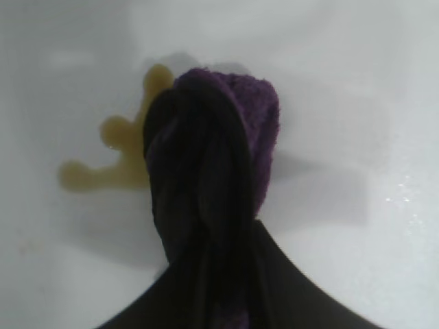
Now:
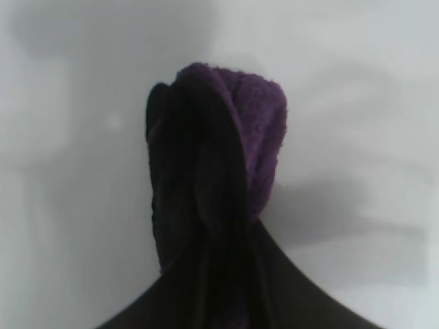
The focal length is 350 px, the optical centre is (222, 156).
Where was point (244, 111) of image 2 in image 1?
moved
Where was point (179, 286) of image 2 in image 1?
on the gripper
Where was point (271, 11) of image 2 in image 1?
out of view
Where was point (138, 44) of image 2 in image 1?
out of view
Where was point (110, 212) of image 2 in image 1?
[133, 103]
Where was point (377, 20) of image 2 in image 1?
out of view
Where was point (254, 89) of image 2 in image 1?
moved
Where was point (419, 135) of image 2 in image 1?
out of view
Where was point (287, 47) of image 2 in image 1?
out of view
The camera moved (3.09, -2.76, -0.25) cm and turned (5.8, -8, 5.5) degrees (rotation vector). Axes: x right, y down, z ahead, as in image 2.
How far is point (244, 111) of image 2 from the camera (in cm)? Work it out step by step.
In image 1: it moved, so can't triangulate
Estimated depth ≈ 10.4 cm
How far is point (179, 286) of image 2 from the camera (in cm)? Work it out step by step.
In image 1: it moves with the camera, so can't triangulate
Estimated depth ≈ 7.9 cm
